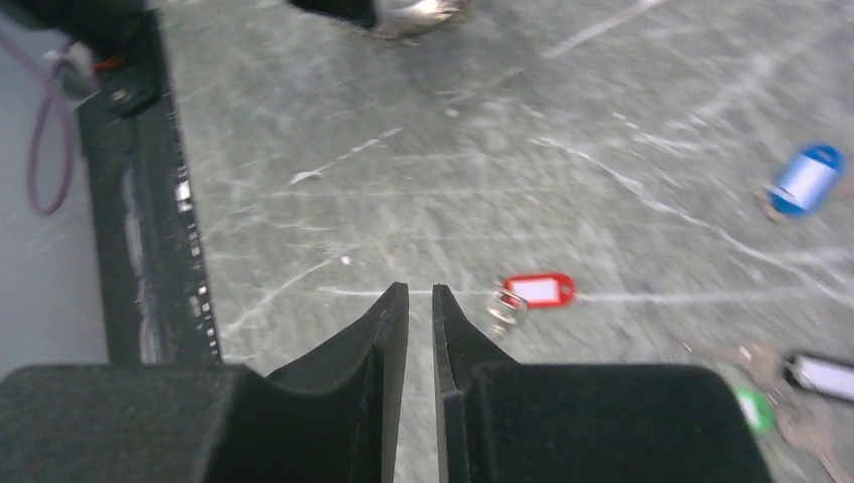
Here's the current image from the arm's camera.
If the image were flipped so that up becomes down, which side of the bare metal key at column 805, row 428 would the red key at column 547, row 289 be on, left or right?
left
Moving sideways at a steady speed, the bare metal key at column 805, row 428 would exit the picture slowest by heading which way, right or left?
left
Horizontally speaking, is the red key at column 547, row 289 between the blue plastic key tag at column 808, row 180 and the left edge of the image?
yes
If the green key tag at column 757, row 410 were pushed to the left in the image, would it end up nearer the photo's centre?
yes
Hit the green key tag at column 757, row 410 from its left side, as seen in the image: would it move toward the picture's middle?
no
